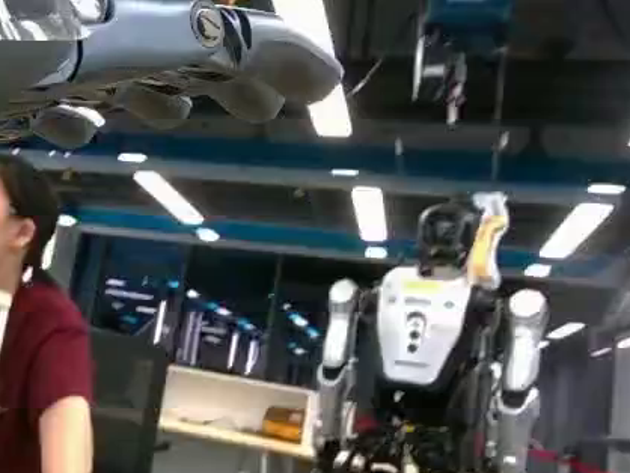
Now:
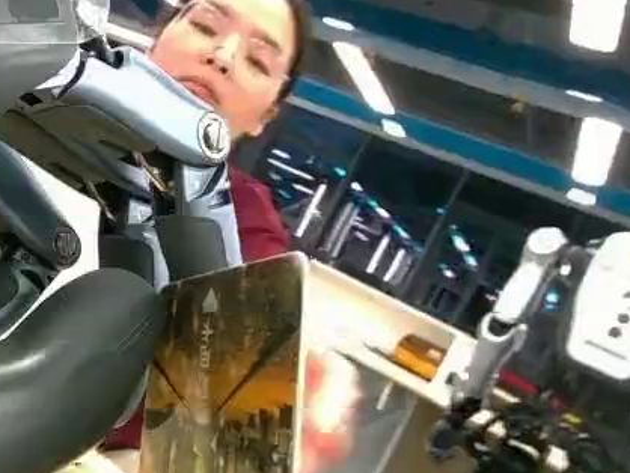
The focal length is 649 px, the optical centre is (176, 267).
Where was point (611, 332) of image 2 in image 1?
[409, 348]
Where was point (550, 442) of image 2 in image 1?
[400, 455]
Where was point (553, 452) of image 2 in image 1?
[406, 463]
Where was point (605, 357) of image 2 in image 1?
[413, 370]
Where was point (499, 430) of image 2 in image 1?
[359, 459]
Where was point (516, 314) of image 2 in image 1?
[339, 357]
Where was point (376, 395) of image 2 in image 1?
[257, 469]
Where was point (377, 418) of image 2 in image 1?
out of view
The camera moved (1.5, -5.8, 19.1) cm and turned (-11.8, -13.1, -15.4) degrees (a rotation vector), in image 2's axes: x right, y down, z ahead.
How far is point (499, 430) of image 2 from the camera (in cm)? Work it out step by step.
Match in image 1: (359, 459)
Lens distortion: small
Corrected for the turn = (359, 459) rotated by (11.8, 13.1, 15.4) degrees = (474, 394)
Disparity in y = 394 - 430 = -36 px
Pixels from centre = 394 - 267 = 127 px
Depth = (focal length · move down - pixels from centre · move ahead) / disparity = (649 · (-5.8) - 127 · 19.1) / (-36) = (-3764.2 - 2425.7) / (-36) = -6189.9 / (-36) = 171.9 cm
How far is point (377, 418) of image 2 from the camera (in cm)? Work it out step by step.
Match in image 1: out of view, so can't triangulate
Estimated depth ≈ 248.0 cm
